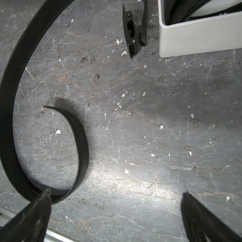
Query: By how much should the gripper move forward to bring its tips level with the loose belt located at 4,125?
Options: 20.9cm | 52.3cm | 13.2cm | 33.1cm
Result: 20.9cm
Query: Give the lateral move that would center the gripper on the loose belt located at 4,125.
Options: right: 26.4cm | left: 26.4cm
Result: left: 26.4cm
